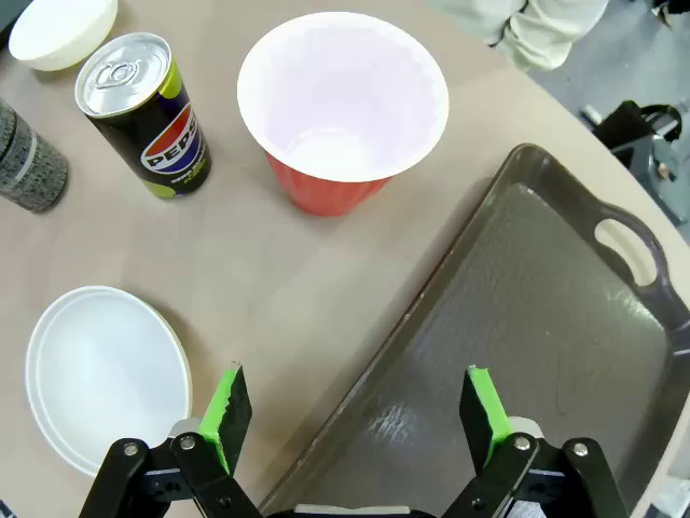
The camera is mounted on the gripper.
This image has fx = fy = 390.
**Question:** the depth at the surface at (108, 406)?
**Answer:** 8.6 in.

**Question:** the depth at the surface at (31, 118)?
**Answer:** 9.4 in.

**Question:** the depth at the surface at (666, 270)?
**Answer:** 10.8 in.

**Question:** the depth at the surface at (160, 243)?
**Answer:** 9.6 in.

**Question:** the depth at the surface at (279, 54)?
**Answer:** 7.2 in.

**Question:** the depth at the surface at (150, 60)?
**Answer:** 5.8 in.

